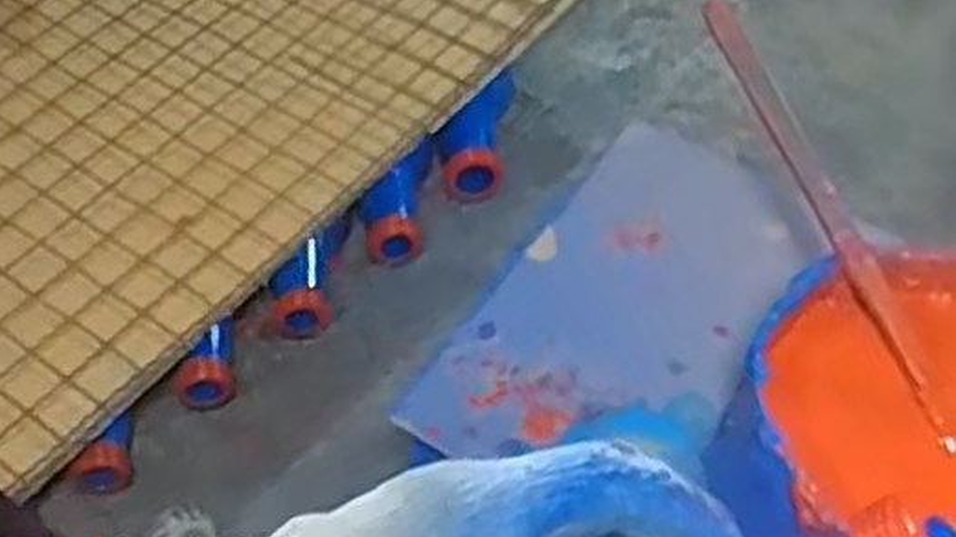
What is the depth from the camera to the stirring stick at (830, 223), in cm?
57.7
